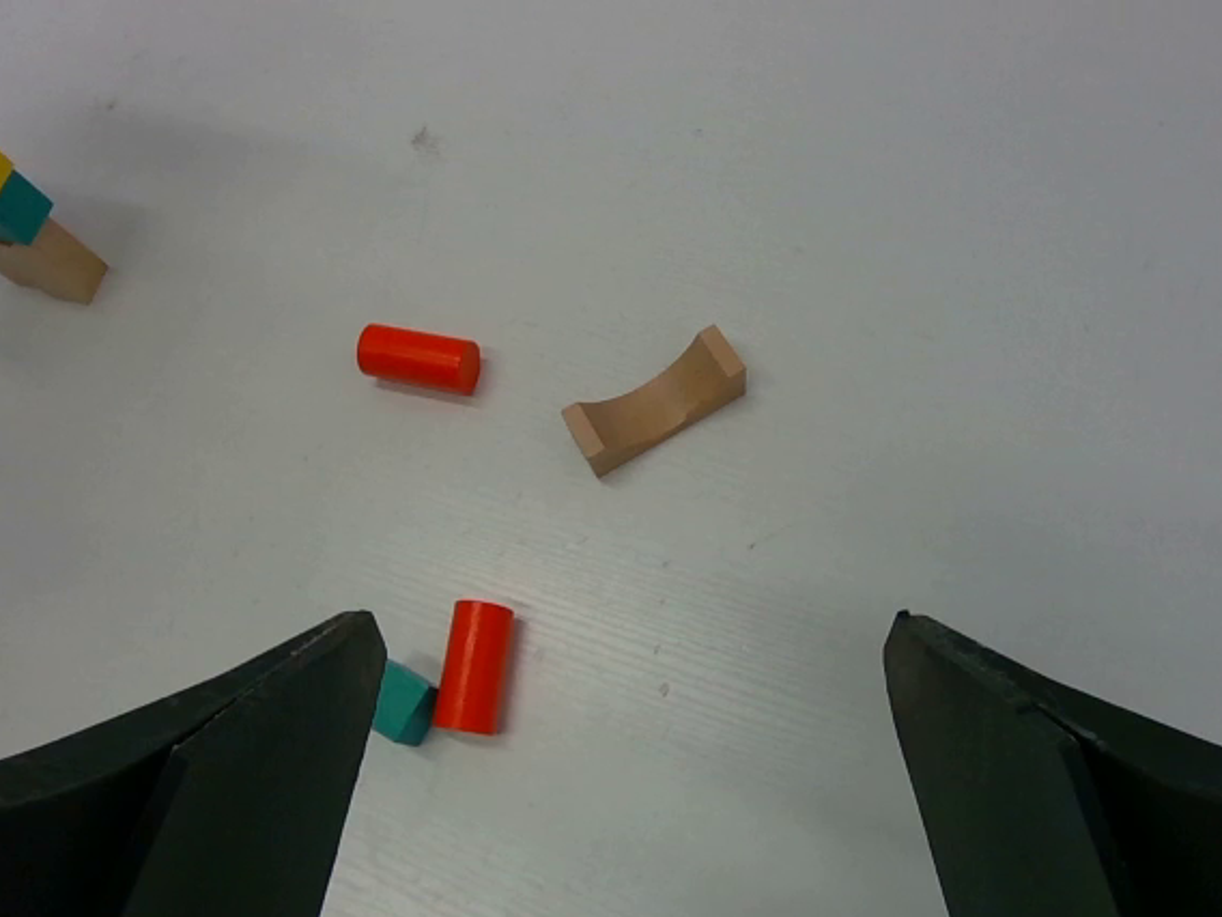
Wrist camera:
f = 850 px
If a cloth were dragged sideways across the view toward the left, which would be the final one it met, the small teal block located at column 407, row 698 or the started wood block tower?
the started wood block tower
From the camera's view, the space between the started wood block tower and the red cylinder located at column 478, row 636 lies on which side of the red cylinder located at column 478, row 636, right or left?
left
